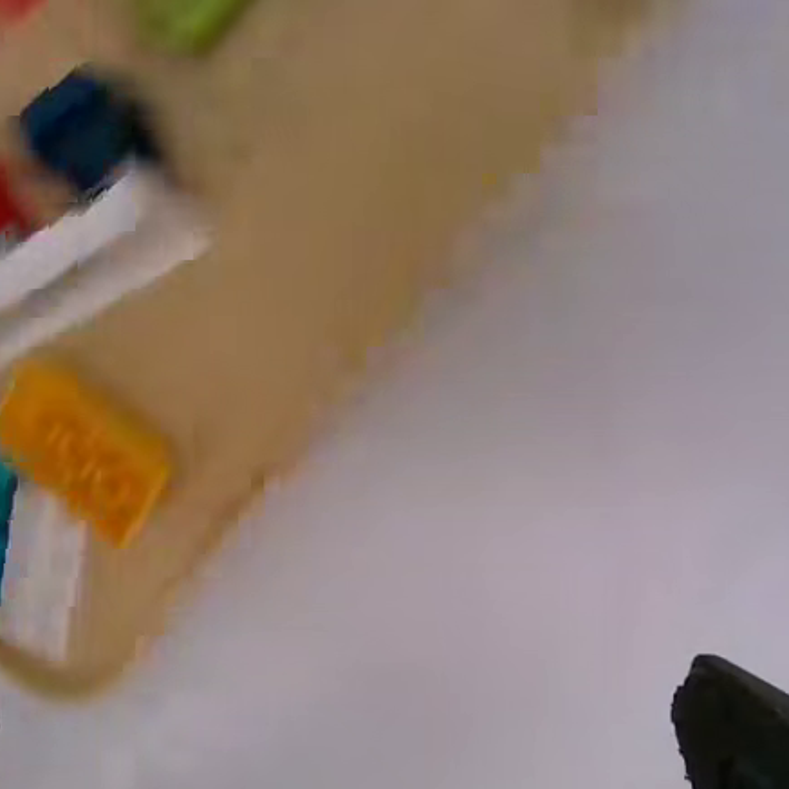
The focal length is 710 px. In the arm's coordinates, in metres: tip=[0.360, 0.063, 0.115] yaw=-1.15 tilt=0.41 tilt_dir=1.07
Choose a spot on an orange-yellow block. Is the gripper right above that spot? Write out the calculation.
Orange-yellow block: at (82, 448)
Where the gripper would land: (438, 488)
Gap right in the image ≈ -0.122 m
Gap up in the image ≈ 0.012 m
Image right, in the arm's axes = (cos(yaw), sin(yaw)) = (cos(-1.15), sin(-1.15)) = (0.408, -0.913)
Image up, in the arm's axes = (-sin(yaw), cos(yaw)) = (0.913, 0.408)
Move = gap right × image right + gap up × image up = -0.122 × (0.408, -0.913) + 0.012 × (0.913, 0.408) = (-0.039, 0.116) m
New position = tip + move = (0.360, 0.063) + (-0.039, 0.116) = (0.321, 0.179) m
Length of the move = √((-0.039)² + 0.116²) = 0.122 m
Lined up (within 0.02 m)? 0.122 ≥ 0.02, so no
